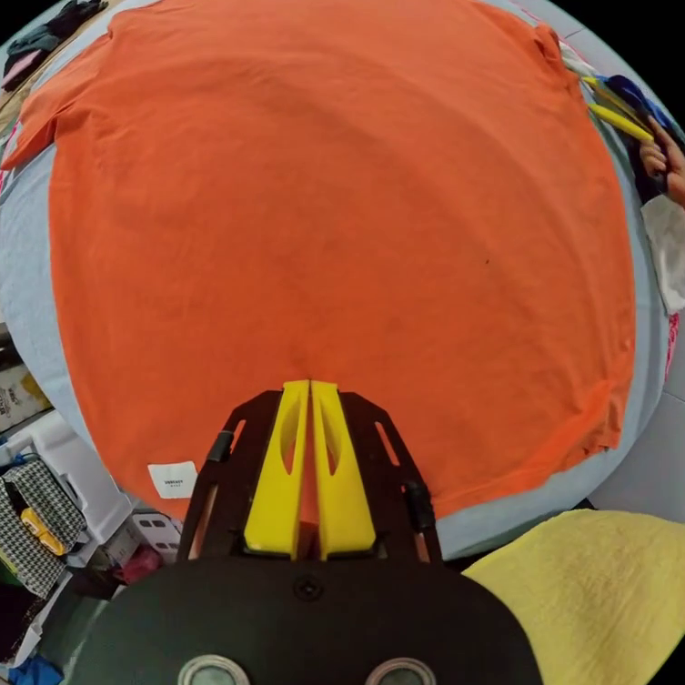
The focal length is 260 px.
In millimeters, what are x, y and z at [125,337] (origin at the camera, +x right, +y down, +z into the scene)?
(-230, -16, 213)

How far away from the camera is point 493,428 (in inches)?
10.64

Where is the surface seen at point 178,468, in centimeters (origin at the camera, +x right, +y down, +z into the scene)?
(-18.8, 14.0, 23.0)

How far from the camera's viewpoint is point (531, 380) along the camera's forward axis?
0.27m

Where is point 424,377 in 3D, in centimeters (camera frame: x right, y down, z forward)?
(8.2, 3.2, 25.0)

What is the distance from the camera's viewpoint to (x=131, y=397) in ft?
0.72

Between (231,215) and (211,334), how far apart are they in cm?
11.6

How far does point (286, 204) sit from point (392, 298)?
0.428 ft

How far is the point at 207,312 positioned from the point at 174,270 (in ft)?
0.19

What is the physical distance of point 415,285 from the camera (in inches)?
9.35

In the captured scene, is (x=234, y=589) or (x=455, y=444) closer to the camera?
(x=234, y=589)

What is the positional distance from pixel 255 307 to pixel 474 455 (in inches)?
11.74

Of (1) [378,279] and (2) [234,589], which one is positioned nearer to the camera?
(2) [234,589]

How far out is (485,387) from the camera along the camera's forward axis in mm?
259

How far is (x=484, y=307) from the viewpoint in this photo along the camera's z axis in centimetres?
24.7

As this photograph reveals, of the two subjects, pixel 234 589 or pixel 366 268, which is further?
pixel 366 268

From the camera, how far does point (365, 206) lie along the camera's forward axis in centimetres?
22.6

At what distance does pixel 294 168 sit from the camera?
0.707 ft

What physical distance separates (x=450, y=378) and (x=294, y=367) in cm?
15.9

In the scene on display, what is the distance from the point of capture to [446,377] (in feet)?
0.83

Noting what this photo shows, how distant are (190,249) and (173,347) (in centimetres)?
9.9
